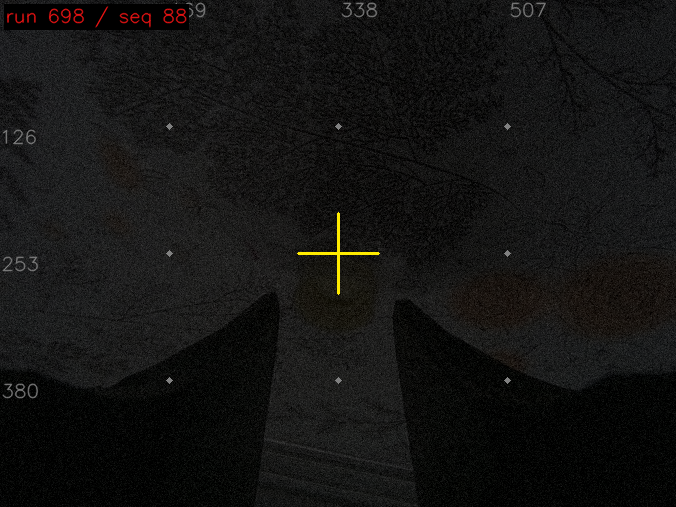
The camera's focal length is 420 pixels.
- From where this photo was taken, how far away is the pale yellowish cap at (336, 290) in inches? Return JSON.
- {"estimate_in": 6.2}
